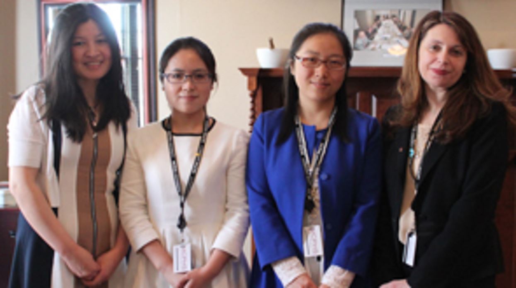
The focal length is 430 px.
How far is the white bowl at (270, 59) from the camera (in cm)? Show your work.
Edge pixels: (256, 55), (288, 55)
Actual span ~ 23.1 cm
Apparent span = 288 - 256 = 32 px
Depth = focal length * actual span / apparent span = 430 * 23.1 / 32 = 310.4 cm
